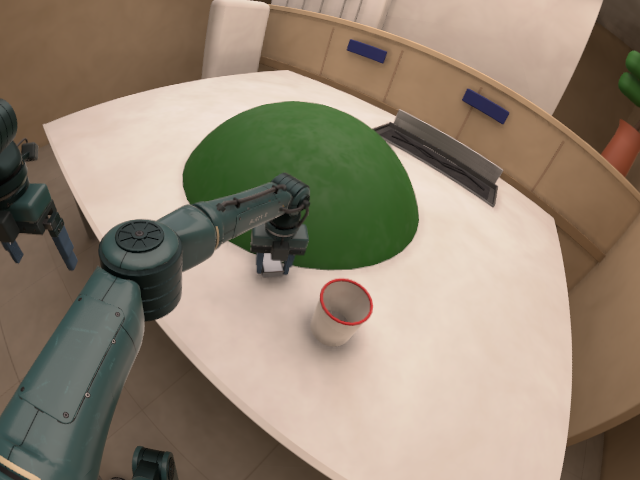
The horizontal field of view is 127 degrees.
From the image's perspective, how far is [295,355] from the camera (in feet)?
1.755

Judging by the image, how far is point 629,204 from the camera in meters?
1.136

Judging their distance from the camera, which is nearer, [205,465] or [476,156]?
[205,465]

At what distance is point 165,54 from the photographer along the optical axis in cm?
249.5

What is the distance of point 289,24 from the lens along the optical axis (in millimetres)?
2007

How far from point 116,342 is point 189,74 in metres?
3.809

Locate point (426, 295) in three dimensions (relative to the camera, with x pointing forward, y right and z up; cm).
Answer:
(73.3, 28.6, -14.9)

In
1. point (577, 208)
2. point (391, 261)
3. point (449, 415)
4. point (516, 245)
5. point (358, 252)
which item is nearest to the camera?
point (449, 415)

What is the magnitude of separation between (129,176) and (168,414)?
37.09 inches

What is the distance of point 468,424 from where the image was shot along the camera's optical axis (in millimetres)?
487

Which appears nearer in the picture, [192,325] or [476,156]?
[192,325]

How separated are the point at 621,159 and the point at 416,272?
1913mm

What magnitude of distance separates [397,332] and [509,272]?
1.978 ft

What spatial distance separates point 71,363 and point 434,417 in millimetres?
613

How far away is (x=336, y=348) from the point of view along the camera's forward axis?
0.567 meters

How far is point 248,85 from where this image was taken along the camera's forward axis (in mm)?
1622

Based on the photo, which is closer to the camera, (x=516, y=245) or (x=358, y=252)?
(x=358, y=252)

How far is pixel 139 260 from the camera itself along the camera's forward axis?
0.706 ft

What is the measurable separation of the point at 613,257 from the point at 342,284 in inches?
82.92

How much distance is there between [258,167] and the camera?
69.9 centimetres

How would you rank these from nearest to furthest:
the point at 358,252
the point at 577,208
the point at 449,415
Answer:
the point at 449,415, the point at 358,252, the point at 577,208

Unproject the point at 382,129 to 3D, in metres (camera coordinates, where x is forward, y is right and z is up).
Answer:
(1.559, 0.359, 0.636)

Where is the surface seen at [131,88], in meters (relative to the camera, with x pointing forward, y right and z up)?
(2.426, -2.086, 1.677)
